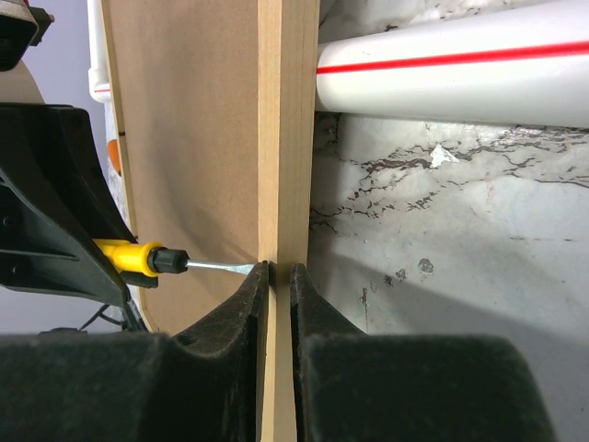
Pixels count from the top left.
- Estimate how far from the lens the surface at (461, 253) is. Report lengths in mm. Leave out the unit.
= 115
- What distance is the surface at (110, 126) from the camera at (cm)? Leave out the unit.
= 64.1
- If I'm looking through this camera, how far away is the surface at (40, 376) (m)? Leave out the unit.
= 0.033
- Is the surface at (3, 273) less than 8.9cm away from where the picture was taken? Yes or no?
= no
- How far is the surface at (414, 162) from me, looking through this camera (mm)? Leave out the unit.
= 126
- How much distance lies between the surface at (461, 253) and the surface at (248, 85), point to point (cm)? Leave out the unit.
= 11.7
